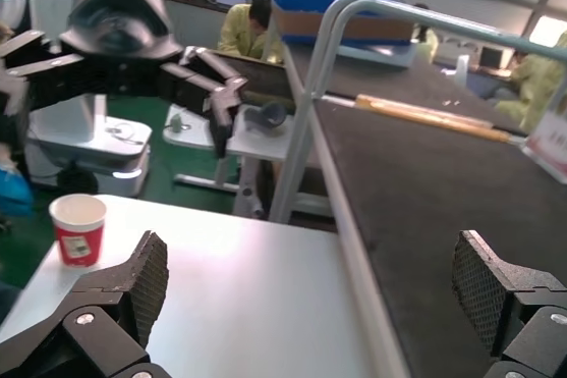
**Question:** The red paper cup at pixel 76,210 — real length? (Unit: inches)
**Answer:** Looks like 4.6 in.

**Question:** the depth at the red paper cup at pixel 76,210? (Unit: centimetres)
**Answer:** I'd estimate 70.7 cm.

